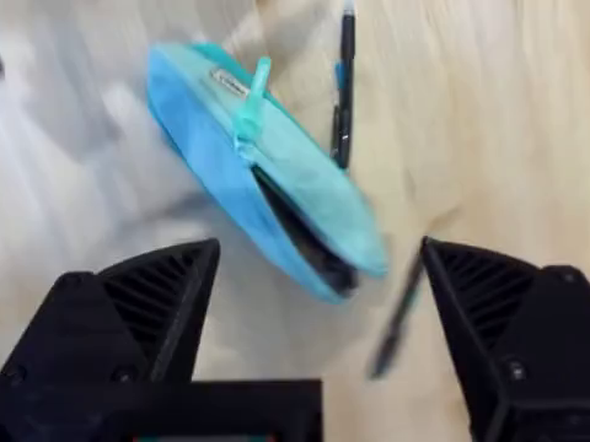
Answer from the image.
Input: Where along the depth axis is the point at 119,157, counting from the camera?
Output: Somewhere near 0.366 m.
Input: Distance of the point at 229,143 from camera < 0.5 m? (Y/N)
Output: Y
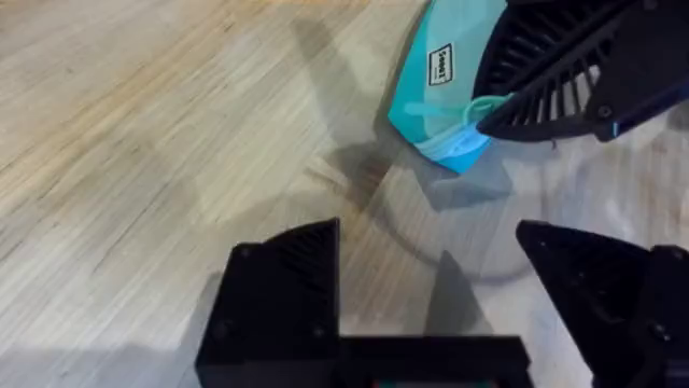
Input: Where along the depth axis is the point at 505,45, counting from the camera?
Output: Somewhere near 0.209 m.
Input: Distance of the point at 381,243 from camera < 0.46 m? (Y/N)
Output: Y
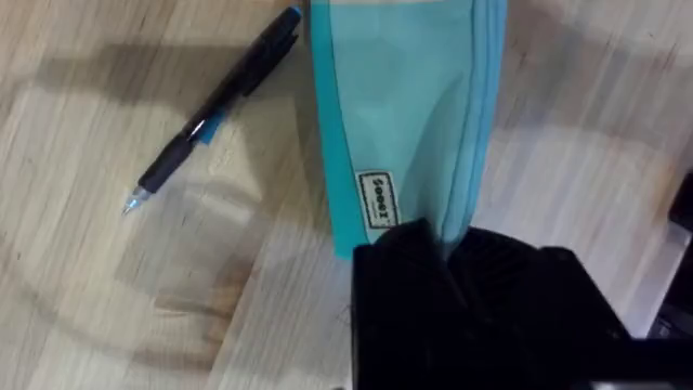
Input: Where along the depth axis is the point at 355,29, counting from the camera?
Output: Somewhere near 0.177 m.
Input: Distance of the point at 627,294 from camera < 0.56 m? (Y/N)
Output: Y
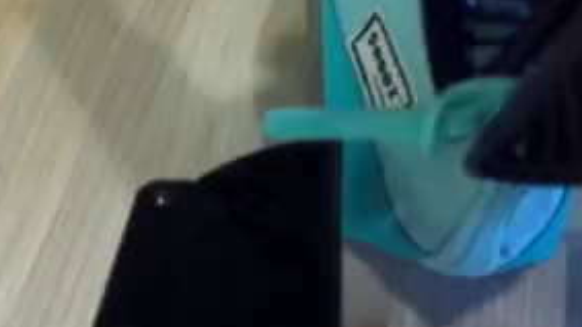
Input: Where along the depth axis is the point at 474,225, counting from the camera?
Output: Somewhere near 0.199 m.
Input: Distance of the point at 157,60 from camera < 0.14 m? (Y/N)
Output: N
